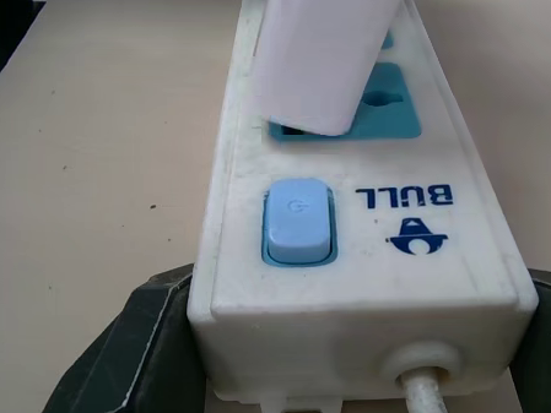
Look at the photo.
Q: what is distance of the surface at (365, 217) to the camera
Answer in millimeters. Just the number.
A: 83
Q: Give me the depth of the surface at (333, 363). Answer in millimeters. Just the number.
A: 79
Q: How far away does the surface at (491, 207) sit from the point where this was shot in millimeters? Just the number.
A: 83
